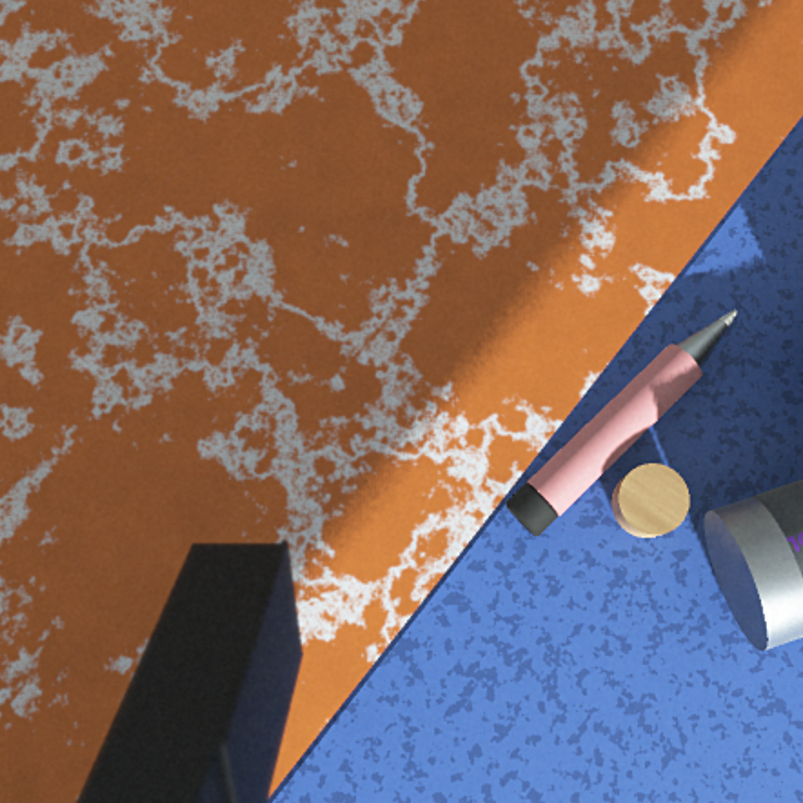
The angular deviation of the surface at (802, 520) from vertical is 60 deg.
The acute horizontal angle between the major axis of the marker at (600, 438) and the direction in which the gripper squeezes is 43 deg.
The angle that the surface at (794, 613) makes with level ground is 37 deg.
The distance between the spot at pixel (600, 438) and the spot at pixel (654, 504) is 3 cm.
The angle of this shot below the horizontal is 78 deg.
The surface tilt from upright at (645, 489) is 90 deg.
